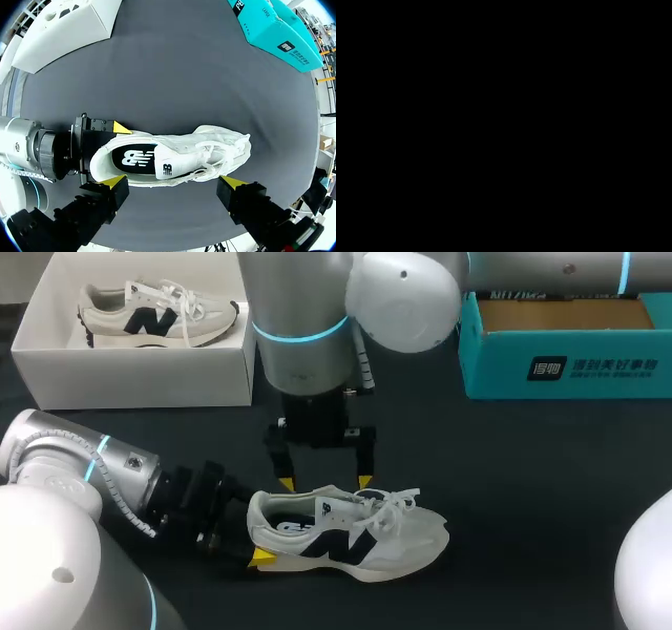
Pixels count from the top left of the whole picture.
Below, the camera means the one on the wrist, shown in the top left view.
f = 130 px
i need the depth for point (273, 91)
[inches]
10.4
Which has more distance from the camera: point (173, 207) or the sneaker at (176, 155)?
point (173, 207)
Now find how far the sneaker at (176, 155) is from point (273, 91). [inches]
14.1
What's the depth to point (163, 39) (inches)?
9.7
Estimate how far from the lens point (255, 178) is. [inches]
10.5
Distance between point (244, 165) and point (255, 178) please
[inches]
2.8
